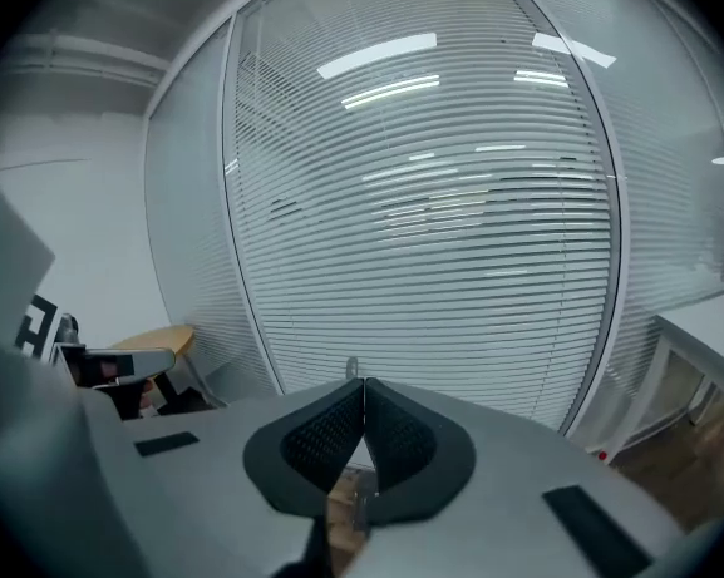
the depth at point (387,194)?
Roughly 0.336 m

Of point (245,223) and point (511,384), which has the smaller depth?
Point (511,384)

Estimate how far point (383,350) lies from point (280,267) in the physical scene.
Roughly 0.331 m

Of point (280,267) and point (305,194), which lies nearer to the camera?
Point (305,194)

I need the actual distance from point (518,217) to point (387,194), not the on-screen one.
Roughly 0.246 m

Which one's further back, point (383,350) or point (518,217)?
Point (383,350)

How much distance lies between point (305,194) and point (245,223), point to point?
Roughly 0.220 m

